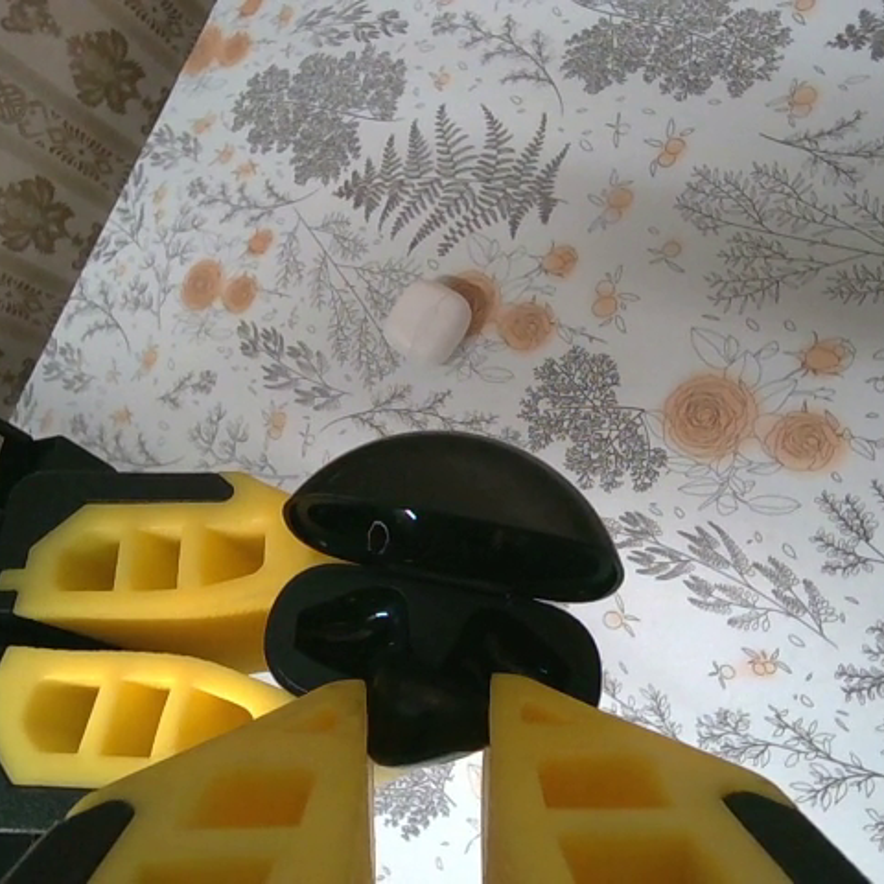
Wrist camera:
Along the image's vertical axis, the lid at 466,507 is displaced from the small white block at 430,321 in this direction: down.
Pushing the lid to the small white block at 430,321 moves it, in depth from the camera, farther
